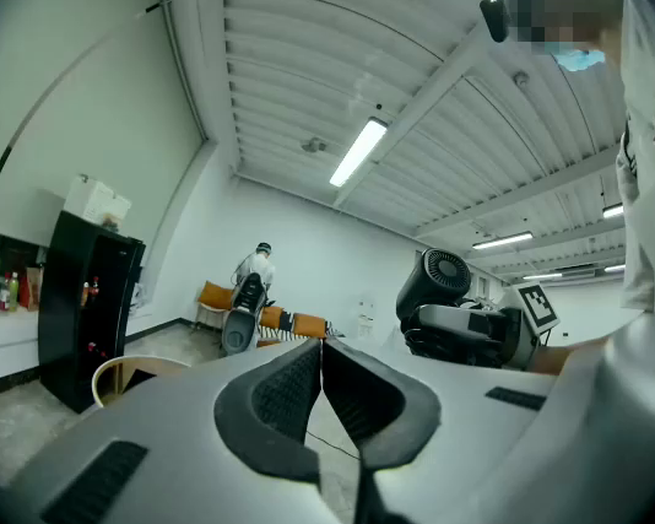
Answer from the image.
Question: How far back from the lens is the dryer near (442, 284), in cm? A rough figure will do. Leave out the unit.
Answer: 21

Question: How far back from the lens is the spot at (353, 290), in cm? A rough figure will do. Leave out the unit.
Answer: 348

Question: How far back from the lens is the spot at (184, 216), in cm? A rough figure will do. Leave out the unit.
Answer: 189

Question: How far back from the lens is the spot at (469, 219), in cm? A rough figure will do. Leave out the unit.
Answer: 261

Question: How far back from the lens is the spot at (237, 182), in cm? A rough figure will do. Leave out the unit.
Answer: 303

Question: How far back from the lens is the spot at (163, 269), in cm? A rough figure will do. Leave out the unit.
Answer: 174

